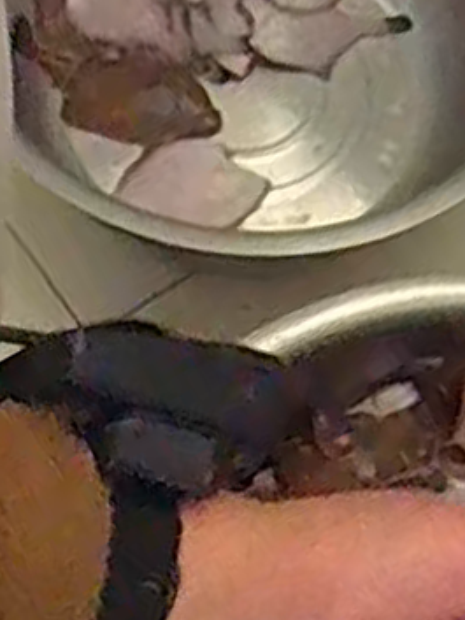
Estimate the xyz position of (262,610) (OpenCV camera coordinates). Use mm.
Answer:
(8, 86, 324)

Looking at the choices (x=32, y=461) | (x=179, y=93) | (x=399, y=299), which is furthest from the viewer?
(x=179, y=93)

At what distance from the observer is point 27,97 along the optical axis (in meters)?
0.77

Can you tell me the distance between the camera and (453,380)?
2.040 ft

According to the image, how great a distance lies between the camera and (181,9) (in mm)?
808

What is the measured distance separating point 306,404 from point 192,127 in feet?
0.78

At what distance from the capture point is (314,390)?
2.060 ft

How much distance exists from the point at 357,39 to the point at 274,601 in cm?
56.4

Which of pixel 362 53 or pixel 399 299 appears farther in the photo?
pixel 362 53

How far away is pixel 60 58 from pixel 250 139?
0.466ft

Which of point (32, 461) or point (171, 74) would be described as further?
point (171, 74)

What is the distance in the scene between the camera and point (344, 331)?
0.59 m

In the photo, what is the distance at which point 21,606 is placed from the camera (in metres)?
0.29

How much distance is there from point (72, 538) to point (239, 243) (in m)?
0.33

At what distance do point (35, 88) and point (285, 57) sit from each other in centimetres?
17.3

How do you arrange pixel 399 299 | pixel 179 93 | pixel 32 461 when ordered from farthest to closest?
pixel 179 93
pixel 399 299
pixel 32 461

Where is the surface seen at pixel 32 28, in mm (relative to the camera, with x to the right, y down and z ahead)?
(-136, -190, 779)

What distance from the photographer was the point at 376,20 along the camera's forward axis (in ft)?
2.70

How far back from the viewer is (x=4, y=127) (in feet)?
1.29

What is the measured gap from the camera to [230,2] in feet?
2.65

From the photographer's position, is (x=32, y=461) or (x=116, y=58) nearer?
(x=32, y=461)

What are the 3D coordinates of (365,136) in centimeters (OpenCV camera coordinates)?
(9.0, -11.8, 78.7)
